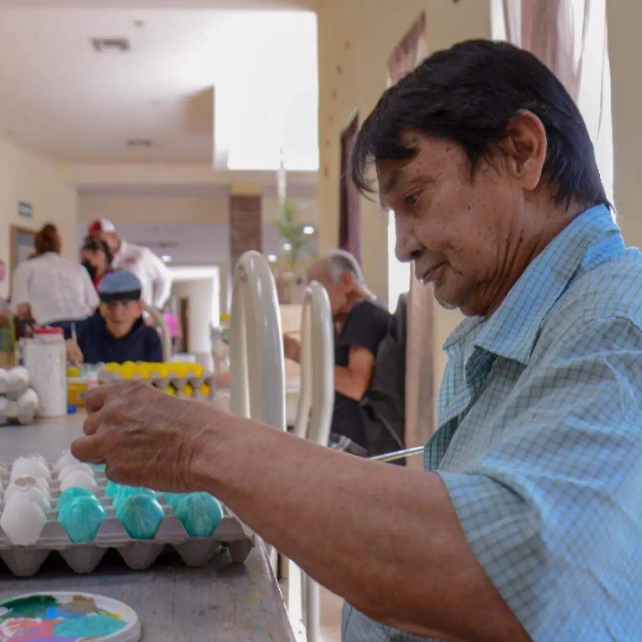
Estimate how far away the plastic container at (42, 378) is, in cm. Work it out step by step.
Edges: (39, 329), (47, 418)
Real size ≈ 26.0 cm
Size in the image = √((47 − 39)² + (418 − 329)²) = 89 px
Focal length ≈ 850 px
Depth = focal length × real size / size in the image = 850 × 26.0 / 89 = 248.3 cm
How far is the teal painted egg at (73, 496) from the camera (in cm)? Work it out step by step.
Edges: (56, 504), (93, 493)
Real size ≈ 4.3 cm
Size in the image = √((93 − 56)² + (504 − 493)²) = 39 px
Depth = focal length × real size / size in the image = 850 × 4.3 / 39 = 93.7 cm
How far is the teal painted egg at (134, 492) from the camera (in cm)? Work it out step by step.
Edges: (111, 505), (156, 494)
Real size ≈ 5.3 cm
Size in the image = √((156 − 111)² + (505 − 494)²) = 46 px
Depth = focal length × real size / size in the image = 850 × 5.3 / 46 = 97.9 cm
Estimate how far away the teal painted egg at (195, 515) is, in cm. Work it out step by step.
Edges: (174, 515), (223, 515)
Real size ≈ 5.1 cm
Size in the image = 223 − 174 = 49 px
Depth = focal length × real size / size in the image = 850 × 5.1 / 49 = 88.5 cm
